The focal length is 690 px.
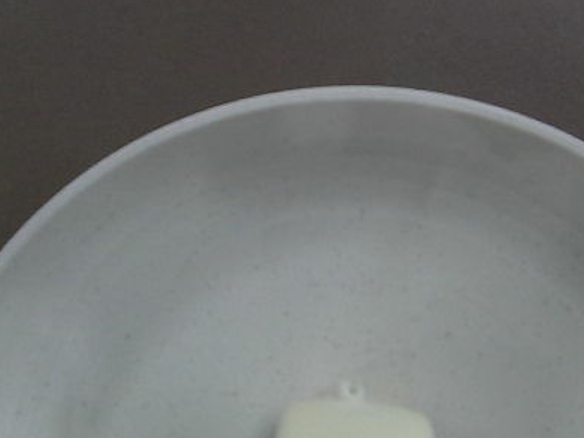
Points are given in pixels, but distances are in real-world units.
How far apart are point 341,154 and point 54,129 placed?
0.079m

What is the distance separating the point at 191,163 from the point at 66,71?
0.052 meters

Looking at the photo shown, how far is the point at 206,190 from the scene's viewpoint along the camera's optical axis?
0.531 ft

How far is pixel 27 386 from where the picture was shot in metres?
0.167

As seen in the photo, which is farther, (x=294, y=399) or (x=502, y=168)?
(x=294, y=399)

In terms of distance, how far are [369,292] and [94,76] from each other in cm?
9.0

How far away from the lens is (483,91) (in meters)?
0.167

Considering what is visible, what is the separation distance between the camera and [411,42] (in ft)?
0.554

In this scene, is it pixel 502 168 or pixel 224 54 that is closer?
pixel 502 168

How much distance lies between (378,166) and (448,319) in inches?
1.59

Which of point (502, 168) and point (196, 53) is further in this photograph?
point (196, 53)

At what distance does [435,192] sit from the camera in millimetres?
160

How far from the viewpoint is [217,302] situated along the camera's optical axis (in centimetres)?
17.2

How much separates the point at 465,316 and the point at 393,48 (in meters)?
0.067

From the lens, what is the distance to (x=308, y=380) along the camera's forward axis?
0.171 m

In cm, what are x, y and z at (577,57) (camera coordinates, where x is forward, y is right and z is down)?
(16.4, 6.8, -3.9)

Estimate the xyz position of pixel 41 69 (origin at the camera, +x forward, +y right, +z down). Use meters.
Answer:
(0.182, -0.067, -0.040)

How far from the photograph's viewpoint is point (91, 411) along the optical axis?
6.83 inches

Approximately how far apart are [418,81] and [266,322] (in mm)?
70

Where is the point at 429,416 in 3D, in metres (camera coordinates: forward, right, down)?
(0.167, 0.033, 0.047)

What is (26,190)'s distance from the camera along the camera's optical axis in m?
0.184
